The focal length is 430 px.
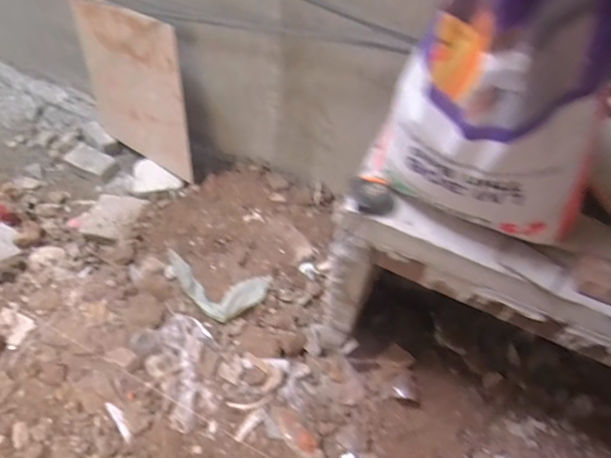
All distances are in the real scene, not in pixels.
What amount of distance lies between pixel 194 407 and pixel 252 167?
0.94 meters

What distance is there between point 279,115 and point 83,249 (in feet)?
3.14

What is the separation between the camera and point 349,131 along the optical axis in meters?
1.45

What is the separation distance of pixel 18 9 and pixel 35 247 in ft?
3.87

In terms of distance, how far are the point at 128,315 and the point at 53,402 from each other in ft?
1.02

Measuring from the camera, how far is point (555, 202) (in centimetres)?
65.5

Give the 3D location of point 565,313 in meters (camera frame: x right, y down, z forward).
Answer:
(0.428, 0.140, 0.729)

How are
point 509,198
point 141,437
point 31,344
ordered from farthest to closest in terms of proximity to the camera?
1. point 31,344
2. point 141,437
3. point 509,198

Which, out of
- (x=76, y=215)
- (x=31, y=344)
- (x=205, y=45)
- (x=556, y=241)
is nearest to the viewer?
(x=556, y=241)

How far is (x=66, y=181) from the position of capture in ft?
6.45

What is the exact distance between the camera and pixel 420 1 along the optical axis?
1005 millimetres

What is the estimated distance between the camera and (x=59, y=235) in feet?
5.75

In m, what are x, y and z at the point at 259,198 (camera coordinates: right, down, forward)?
(-0.184, -0.121, 1.698)

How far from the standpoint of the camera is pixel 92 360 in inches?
52.00

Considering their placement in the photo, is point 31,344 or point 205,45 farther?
point 205,45

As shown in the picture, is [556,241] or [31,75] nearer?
[556,241]

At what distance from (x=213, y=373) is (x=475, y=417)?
30.38 inches

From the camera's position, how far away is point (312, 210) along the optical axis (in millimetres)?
1664

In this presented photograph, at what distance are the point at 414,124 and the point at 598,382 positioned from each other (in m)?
1.06

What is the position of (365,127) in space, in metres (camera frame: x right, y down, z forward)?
(0.192, -0.328, 1.411)

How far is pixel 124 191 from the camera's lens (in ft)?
6.02

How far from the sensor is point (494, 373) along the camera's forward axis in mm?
1273

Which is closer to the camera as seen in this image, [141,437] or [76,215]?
[141,437]
